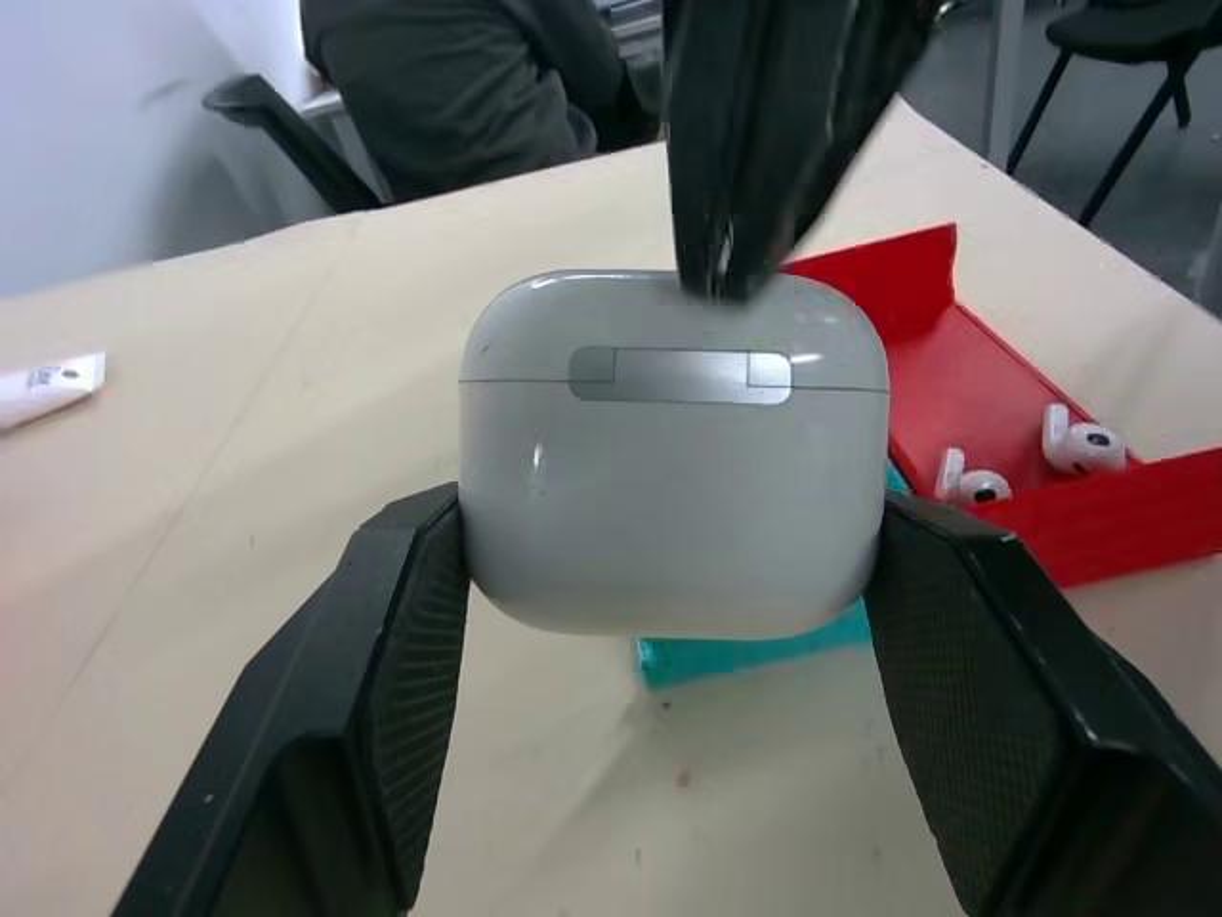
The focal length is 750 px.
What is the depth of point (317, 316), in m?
0.483
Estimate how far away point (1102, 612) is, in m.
0.184
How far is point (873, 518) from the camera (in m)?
0.091
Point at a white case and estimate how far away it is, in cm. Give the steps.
Position in the image: (673, 455)
Endpoints: (460, 448), (886, 462)
Apparent size = sqrt((886 - 460)**2 + (462 - 448)**2) = 426 px
Physical size ~ 5.2 cm
Distance from the camera = focal length * physical size / apparent size = 750 * 5.2 / 426 = 9.2 cm
